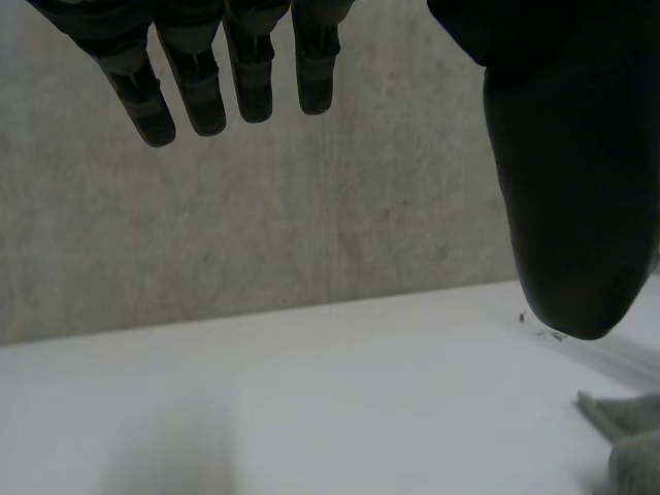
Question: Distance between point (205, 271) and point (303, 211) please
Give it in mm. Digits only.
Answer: 184

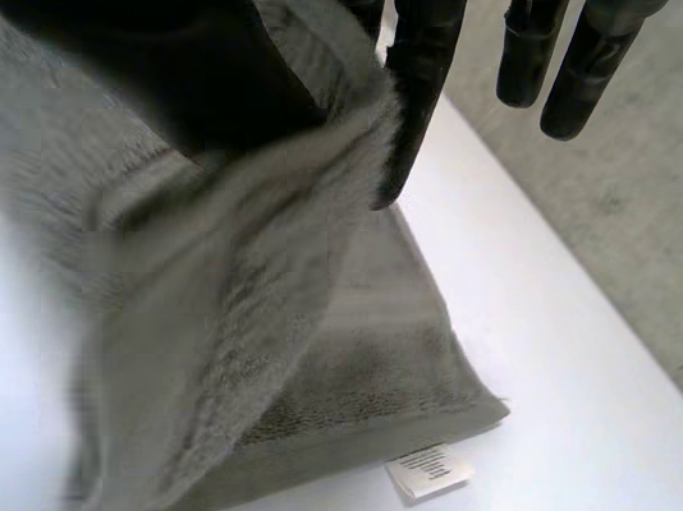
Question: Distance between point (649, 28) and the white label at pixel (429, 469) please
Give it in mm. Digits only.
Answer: 529

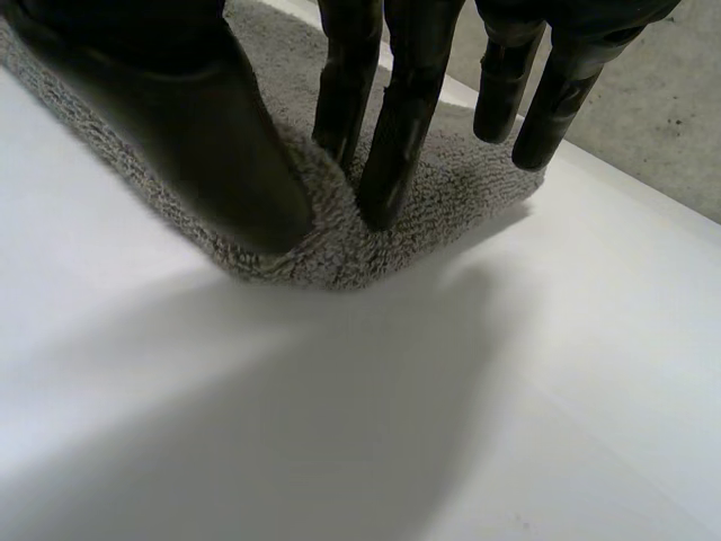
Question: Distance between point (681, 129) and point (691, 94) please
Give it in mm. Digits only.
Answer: 39

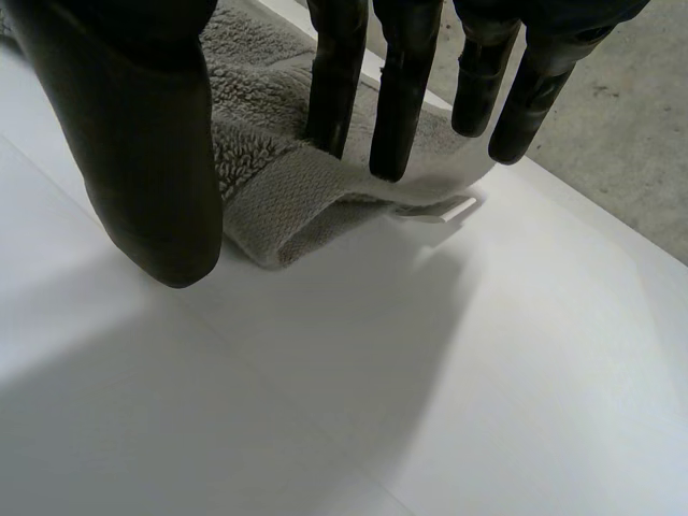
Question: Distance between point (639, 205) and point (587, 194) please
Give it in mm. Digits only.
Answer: 59

